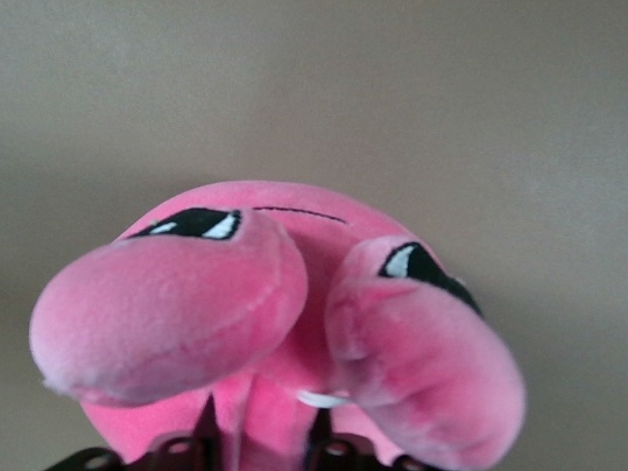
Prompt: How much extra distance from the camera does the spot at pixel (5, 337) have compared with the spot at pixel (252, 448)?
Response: Depth-wise, the spot at pixel (5, 337) exceeds the spot at pixel (252, 448) by 130 mm.

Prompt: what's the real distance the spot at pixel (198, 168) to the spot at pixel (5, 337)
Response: The actual distance between the spot at pixel (198, 168) and the spot at pixel (5, 337) is close to 162 mm.

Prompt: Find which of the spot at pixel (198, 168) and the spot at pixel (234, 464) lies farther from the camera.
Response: Comparing the spot at pixel (234, 464) and the spot at pixel (198, 168), the more distant object is the spot at pixel (198, 168).

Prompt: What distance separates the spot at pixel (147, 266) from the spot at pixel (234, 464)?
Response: Measured point to point, the spot at pixel (147, 266) and the spot at pixel (234, 464) are 73 mm apart.

